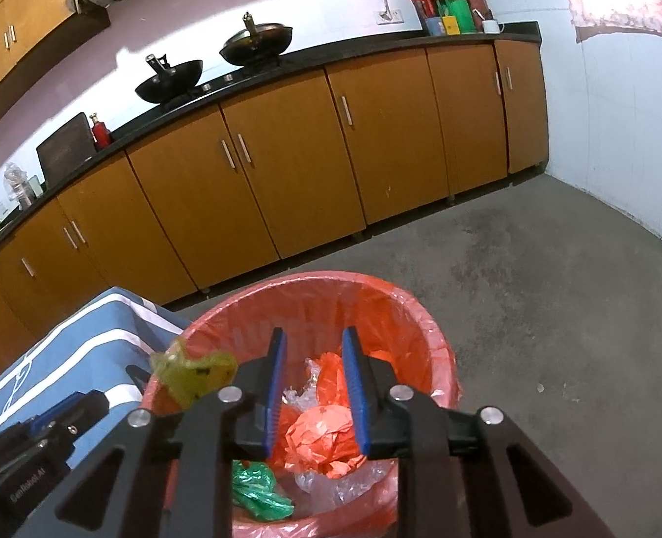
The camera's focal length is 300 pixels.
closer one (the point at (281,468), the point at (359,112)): the point at (281,468)
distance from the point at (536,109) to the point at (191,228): 1682mm
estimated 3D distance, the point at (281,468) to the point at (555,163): 1782mm
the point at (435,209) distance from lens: 1328mm
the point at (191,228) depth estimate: 1049mm
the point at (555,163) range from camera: 1231mm
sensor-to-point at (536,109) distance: 1085mm
